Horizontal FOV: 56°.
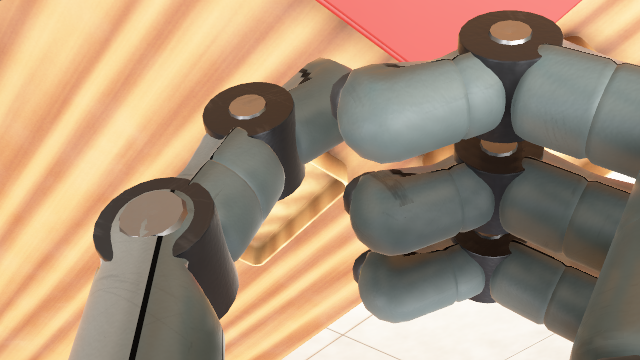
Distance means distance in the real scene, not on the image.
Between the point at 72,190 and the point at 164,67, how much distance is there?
6.50 inches

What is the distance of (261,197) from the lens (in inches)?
3.88

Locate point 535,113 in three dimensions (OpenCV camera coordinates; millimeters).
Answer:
(27, -8, 76)

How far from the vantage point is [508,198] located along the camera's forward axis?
90mm

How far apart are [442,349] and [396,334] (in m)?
0.208

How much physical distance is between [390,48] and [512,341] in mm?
2029

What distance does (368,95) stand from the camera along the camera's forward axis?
0.076 metres

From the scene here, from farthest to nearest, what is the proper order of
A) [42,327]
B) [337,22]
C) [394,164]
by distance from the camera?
[42,327] → [394,164] → [337,22]

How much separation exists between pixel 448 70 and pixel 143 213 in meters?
0.047

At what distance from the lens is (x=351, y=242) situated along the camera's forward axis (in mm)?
598

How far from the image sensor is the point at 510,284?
0.102 m

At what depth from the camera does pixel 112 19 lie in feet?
1.401

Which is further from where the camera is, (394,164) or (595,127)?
(394,164)

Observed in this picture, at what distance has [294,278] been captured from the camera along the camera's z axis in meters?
0.636

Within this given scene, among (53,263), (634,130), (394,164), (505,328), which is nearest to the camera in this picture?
(634,130)

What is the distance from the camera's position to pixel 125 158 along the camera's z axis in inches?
20.32

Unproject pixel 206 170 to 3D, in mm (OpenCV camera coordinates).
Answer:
(-18, -1, 94)

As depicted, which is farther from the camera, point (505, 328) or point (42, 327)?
point (505, 328)

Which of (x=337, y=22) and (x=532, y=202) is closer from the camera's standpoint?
(x=532, y=202)

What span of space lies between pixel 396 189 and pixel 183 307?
3.5cm

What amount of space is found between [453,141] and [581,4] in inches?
15.87

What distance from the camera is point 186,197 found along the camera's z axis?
0.089 metres

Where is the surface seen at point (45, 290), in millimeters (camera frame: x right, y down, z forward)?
(-292, 118, 640)
